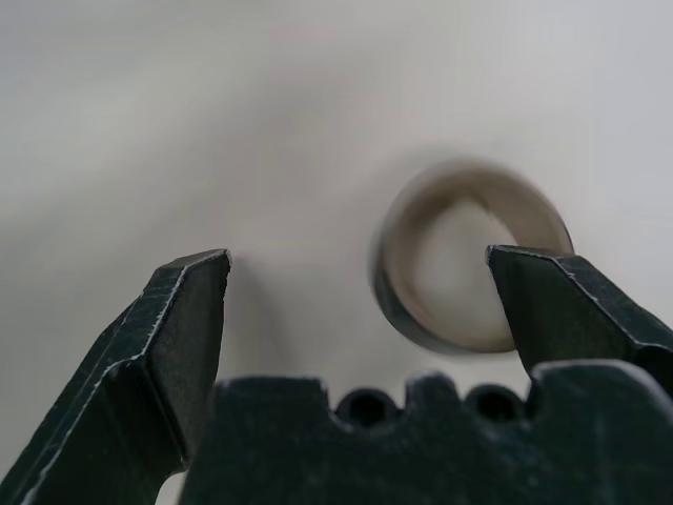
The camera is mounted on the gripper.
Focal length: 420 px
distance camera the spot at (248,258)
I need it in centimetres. I'd estimate 11.0 cm.
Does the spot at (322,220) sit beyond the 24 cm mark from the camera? no
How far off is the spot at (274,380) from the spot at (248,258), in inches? Best guess: 2.4 in.
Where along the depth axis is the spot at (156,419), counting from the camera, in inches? It's about 2.4 in away.
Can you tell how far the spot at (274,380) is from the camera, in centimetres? Close to 5.2 cm.
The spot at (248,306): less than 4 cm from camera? no
